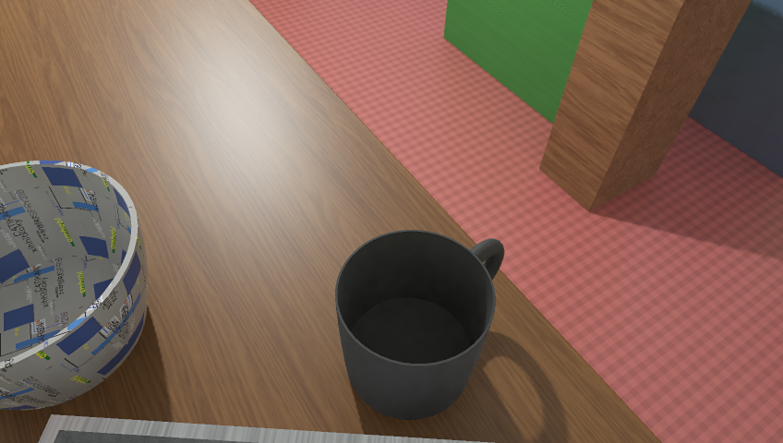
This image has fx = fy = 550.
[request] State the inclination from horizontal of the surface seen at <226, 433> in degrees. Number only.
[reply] 0
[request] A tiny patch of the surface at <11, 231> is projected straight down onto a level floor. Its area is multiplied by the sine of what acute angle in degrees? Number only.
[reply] 15
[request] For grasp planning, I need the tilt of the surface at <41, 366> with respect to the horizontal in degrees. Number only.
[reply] 82
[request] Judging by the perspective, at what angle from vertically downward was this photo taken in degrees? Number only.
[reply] 40
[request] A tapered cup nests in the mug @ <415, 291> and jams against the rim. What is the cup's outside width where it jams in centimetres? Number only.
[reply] 7.8
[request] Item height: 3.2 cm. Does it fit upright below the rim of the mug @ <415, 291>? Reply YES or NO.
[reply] YES.
